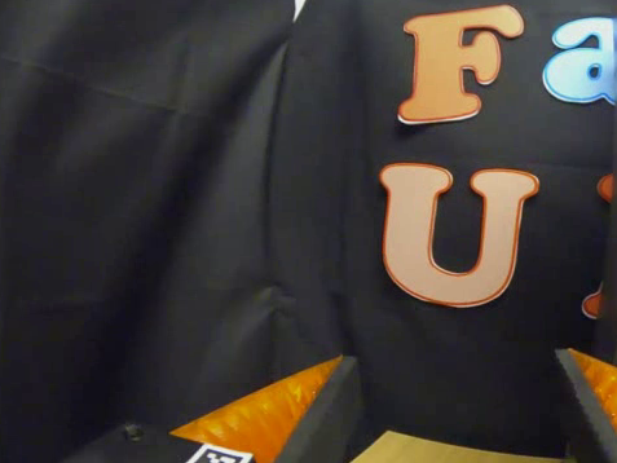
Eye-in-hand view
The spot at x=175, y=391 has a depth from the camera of 72.8 centimeters.
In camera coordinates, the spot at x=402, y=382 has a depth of 92.4 centimeters.
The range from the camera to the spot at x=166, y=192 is 69.9 centimeters.
